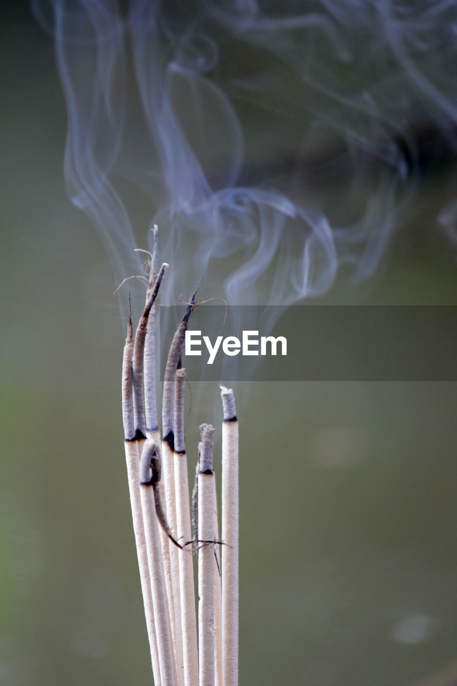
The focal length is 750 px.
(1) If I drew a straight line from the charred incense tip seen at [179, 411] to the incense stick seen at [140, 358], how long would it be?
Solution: About 1.5 cm.
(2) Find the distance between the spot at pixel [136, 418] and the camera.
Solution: About 17.0 cm.
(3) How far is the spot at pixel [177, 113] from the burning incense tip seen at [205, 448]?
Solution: About 13.7 cm.
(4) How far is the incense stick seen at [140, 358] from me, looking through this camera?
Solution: About 16.8 cm.
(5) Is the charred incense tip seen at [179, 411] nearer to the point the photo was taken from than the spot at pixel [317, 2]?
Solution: Yes.
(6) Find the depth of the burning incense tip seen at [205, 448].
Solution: About 16.1 cm.
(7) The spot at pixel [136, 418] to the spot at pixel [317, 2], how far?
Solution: About 16.3 cm.
